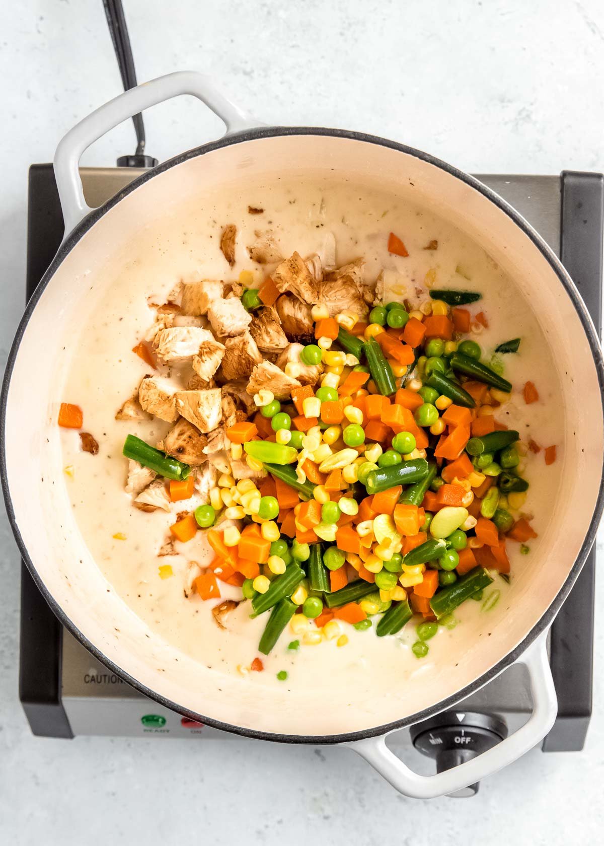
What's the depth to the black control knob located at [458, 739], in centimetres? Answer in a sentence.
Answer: The black control knob located at [458, 739] has a depth from the camera of 50.0 cm.
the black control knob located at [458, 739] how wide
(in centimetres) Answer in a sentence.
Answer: To grasp the black control knob located at [458, 739], the gripper must open about 4.7 cm.
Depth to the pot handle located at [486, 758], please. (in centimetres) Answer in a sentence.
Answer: The z-distance from the camera to the pot handle located at [486, 758] is 45.6 cm.
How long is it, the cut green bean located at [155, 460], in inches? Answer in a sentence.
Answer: The physical length of the cut green bean located at [155, 460] comes to roughly 1.4 in.
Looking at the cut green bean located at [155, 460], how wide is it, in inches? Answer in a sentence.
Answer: The cut green bean located at [155, 460] measures 0.4 in across.
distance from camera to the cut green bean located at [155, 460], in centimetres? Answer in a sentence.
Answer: From the lens, the cut green bean located at [155, 460] is about 50.7 cm away.
